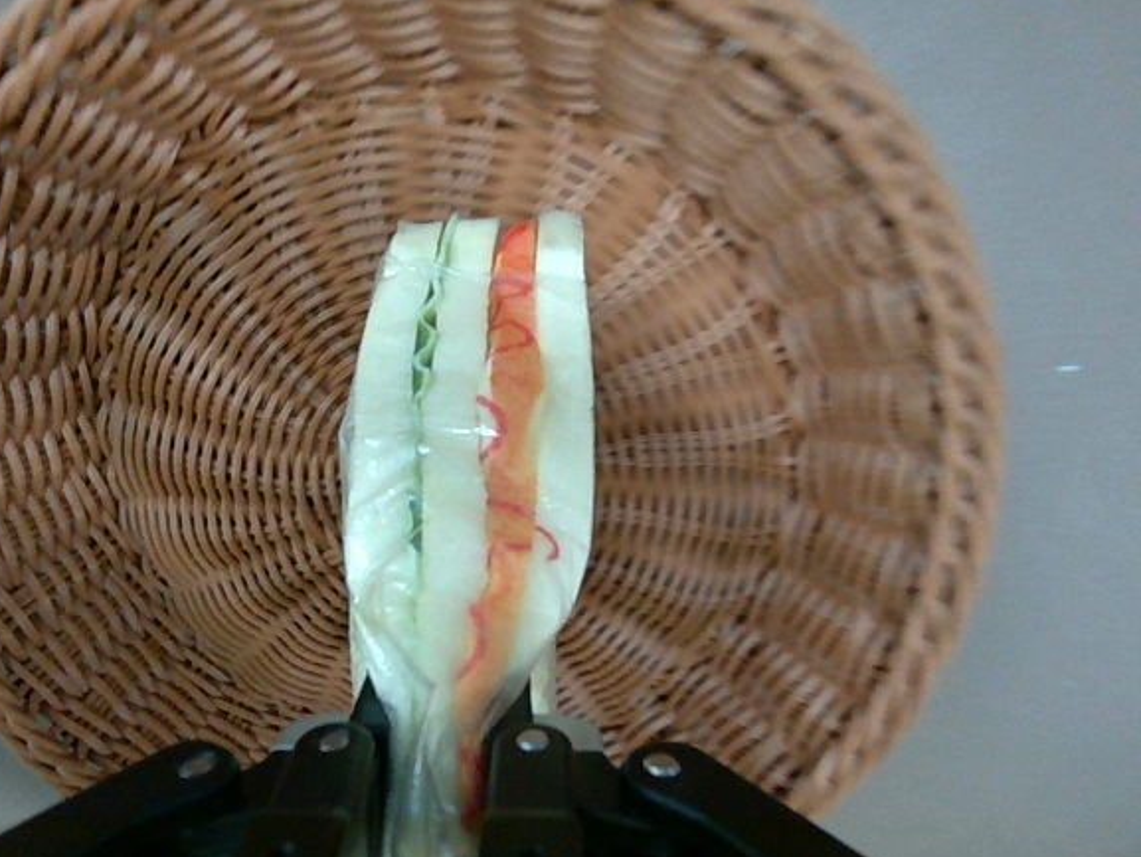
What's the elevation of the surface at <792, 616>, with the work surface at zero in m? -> 0.025 m
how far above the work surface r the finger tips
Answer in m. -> 0.096 m
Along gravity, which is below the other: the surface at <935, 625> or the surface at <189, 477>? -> the surface at <189, 477>
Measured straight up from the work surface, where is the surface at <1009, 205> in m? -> 0.000 m
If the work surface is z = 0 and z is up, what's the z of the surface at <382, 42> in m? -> 0.024 m
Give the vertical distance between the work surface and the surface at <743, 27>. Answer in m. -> 0.052 m
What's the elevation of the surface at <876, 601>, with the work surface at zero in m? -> 0.042 m
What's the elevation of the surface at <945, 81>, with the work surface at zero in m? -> 0.000 m
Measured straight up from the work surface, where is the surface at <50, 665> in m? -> 0.045 m
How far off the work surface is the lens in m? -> 0.235 m
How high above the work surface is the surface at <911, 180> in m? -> 0.053 m
